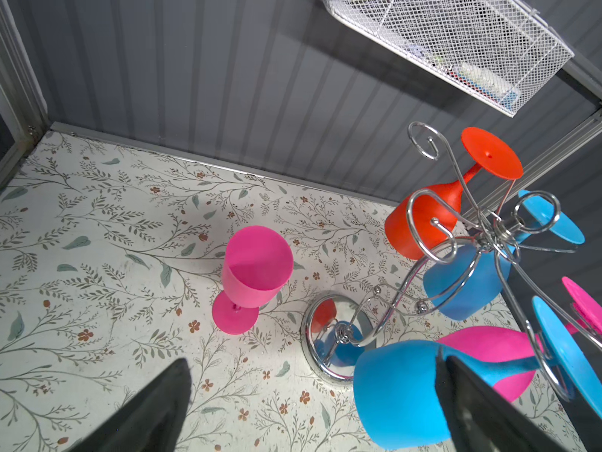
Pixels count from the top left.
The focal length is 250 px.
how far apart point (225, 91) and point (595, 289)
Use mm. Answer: 965
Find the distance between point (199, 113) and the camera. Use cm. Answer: 53
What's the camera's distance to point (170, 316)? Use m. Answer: 0.39
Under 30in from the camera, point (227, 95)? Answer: yep
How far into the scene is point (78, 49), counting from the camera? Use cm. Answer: 43
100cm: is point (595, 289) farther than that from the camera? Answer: nope
